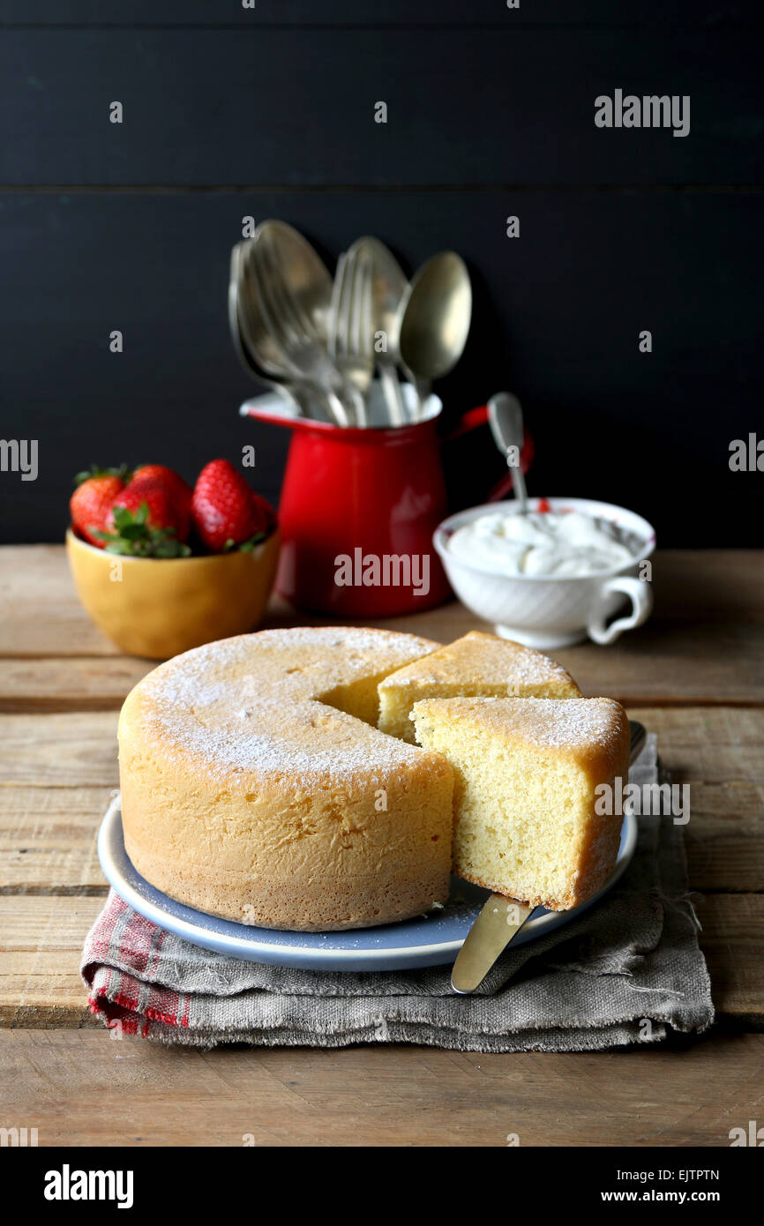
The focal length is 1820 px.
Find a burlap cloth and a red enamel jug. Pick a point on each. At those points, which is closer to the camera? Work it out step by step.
Burlap cloth: pixel (420, 1005), depth ~ 72.5 cm
Red enamel jug: pixel (363, 512), depth ~ 110.2 cm
Depths: 72.5 < 110.2
Closer: burlap cloth
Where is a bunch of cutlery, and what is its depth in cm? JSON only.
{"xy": [346, 324], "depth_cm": 114.5}
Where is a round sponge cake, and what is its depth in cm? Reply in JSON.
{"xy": [283, 783], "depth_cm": 73.5}
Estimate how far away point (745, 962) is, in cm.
76.2
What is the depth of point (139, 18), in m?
1.124
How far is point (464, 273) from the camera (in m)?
1.159
